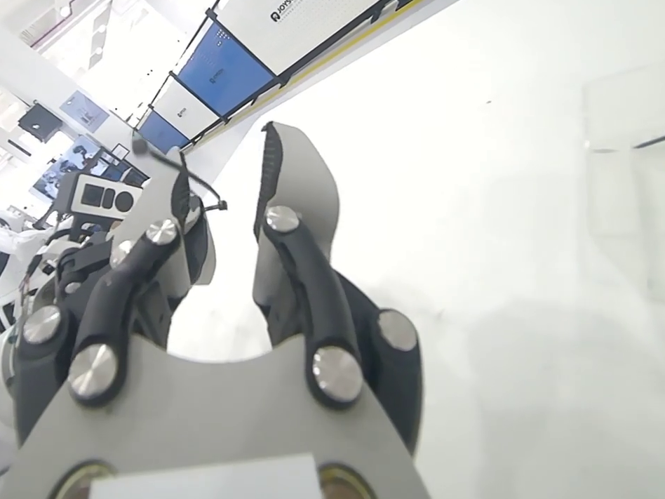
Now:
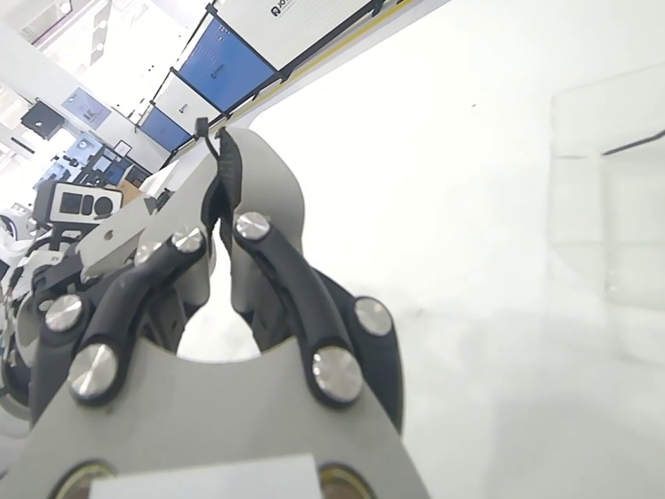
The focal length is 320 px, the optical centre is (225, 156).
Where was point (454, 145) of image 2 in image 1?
[470, 142]
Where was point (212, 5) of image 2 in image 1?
[211, 10]
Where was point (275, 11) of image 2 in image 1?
[274, 16]
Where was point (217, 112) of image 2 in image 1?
[216, 116]
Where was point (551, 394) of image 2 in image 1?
[593, 401]
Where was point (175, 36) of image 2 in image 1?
[173, 41]
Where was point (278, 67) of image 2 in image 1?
[277, 72]
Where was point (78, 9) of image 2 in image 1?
[77, 13]
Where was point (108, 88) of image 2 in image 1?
[106, 91]
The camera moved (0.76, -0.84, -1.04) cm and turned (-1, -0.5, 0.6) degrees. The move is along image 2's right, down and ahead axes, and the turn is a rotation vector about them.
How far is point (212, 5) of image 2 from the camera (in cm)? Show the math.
Match in image 1: (211, 10)
Lens distortion: small
Corrected for the turn = (211, 10) rotated by (1, 0.5, -0.6) degrees = (212, 3)
Shift in y = 3 - 5 = -2 px, too small to triangulate
Estimated depth ≈ 296.2 cm
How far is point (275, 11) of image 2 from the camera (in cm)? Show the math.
Match in image 1: (274, 16)
Lens distortion: small
Corrected for the turn = (274, 16) rotated by (1, 0.5, -0.6) degrees = (276, 9)
Shift in y = 9 - 11 = -2 px, too small to triangulate
Estimated depth ≈ 260.6 cm
